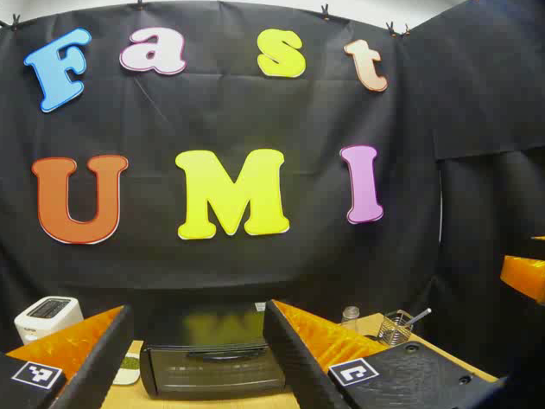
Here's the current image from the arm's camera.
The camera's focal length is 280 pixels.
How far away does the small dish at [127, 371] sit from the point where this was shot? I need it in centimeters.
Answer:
Roughly 47.6cm from the viewpoint.
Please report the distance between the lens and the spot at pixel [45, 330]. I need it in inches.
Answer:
The camera is 15.2in from the spot at pixel [45, 330].
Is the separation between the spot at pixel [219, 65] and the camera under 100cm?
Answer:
yes
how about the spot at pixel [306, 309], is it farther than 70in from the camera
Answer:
no
